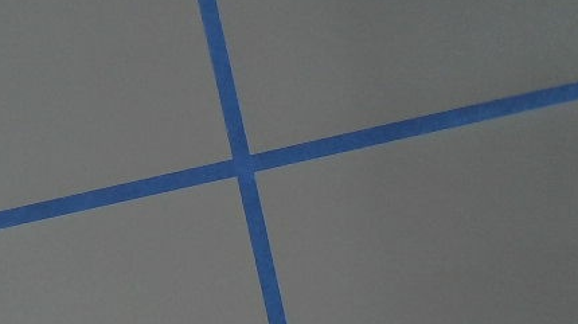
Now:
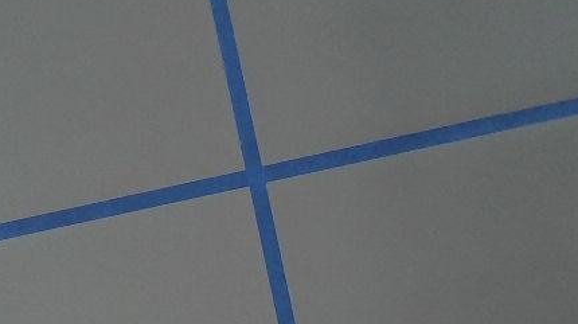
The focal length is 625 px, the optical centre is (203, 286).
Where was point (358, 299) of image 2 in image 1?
[350, 292]
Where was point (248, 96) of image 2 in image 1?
[235, 83]
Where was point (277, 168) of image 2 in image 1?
[266, 157]
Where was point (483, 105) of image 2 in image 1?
[480, 90]
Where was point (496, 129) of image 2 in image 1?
[494, 115]
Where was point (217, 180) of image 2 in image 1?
[204, 170]
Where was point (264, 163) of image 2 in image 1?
[251, 152]
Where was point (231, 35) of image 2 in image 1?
[219, 20]
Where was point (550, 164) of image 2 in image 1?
[550, 151]
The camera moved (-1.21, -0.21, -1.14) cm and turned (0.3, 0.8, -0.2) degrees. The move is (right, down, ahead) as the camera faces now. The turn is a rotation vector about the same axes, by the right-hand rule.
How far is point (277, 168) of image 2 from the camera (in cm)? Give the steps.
Same point in image 1: (266, 157)
Lens distortion: small
Without the rotation = (266, 157) rotated by (-0.3, -0.8, 0.2) degrees = (258, 161)
Disparity in x = 258 − 277 = -19 px
Pixels from centre = 258 − 203 = 55 px
Depth = (focal length × move right − pixels from centre × move ahead) ÷ disparity = (625 × (-1.21) − 55 × (-1.14)) ÷ (-19) = (-756.25 − (-62.7)) ÷ (-19) = -693.55 ÷ (-19) = 36.5 cm
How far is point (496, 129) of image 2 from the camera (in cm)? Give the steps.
Same point in image 1: (494, 115)
Lens distortion: small
Without the rotation = (494, 115) rotated by (-0.3, -0.8, 0.2) degrees = (484, 121)
Disparity in x = 484 − 496 = -12 px
Pixels from centre = 484 − 203 = 281 px
Depth = (focal length × move right − pixels from centre × move ahead) ÷ disparity = (625 × (-1.21) − 281 × (-1.14)) ÷ (-12) = (-756.25 − (-320.34)) ÷ (-12) = -435.91 ÷ (-12) = 36.3 cm
